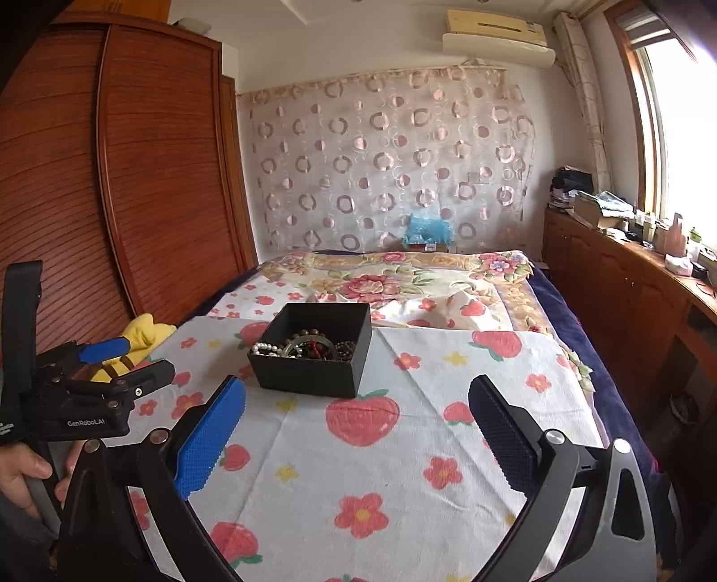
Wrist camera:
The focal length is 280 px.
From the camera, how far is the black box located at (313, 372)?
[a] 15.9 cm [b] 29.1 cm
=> [b] 29.1 cm
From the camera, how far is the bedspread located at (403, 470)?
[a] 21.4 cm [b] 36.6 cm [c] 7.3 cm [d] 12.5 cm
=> [a] 21.4 cm
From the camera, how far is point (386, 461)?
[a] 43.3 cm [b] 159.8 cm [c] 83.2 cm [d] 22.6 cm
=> [d] 22.6 cm
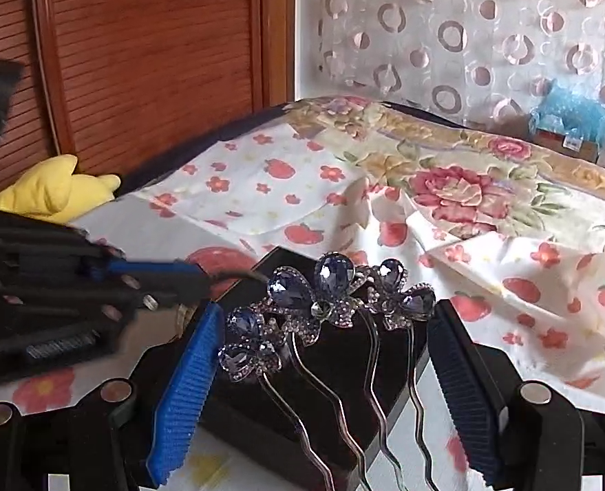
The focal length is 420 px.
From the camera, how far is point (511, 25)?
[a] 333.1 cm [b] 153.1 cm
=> [b] 153.1 cm
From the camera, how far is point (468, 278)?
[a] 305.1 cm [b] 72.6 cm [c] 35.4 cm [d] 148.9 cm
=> [b] 72.6 cm
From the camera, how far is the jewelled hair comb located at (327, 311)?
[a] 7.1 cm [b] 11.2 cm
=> [b] 11.2 cm
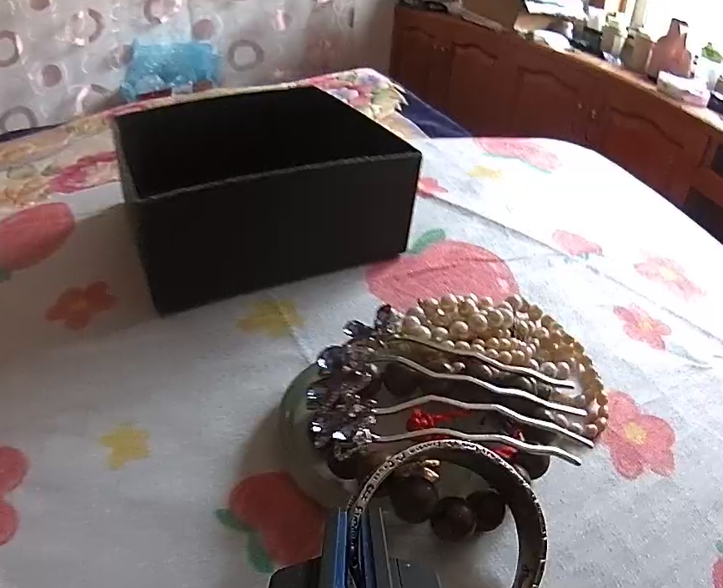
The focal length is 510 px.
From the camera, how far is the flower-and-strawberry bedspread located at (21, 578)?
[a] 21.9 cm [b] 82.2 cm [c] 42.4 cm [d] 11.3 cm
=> [d] 11.3 cm
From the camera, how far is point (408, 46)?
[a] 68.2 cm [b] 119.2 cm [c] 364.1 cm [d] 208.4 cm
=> [d] 208.4 cm
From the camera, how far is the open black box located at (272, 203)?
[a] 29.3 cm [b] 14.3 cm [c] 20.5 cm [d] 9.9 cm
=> [c] 20.5 cm
